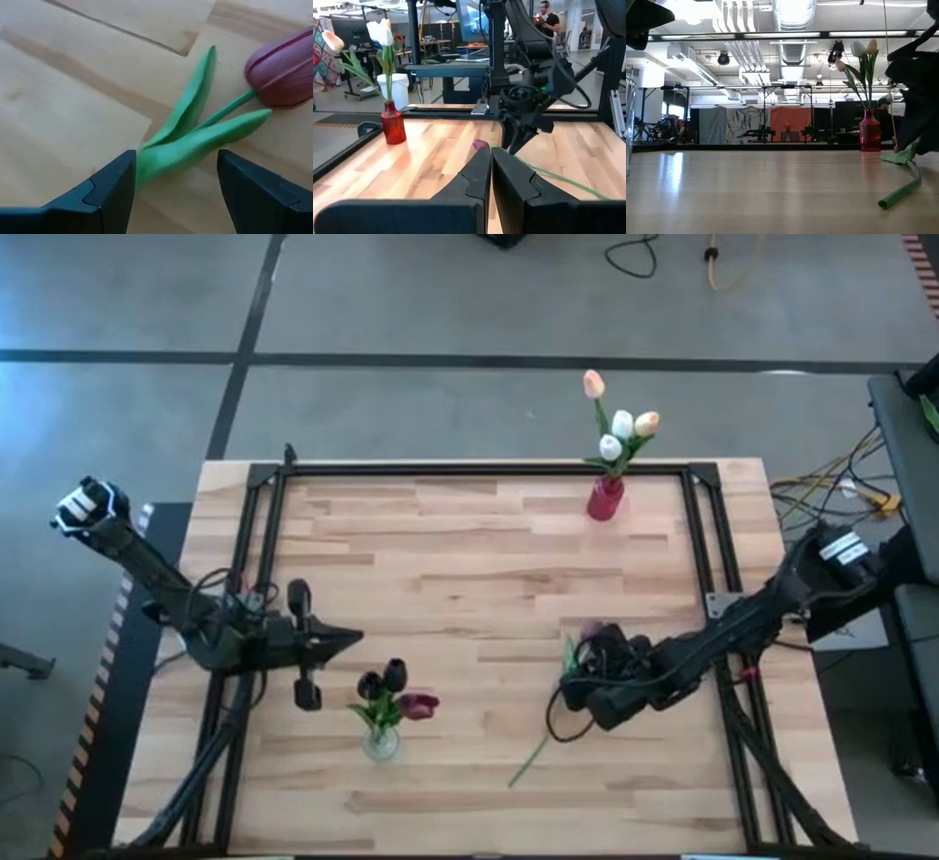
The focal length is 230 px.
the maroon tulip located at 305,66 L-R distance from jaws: 0.053 meters to the right
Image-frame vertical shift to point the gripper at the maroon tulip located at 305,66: Up
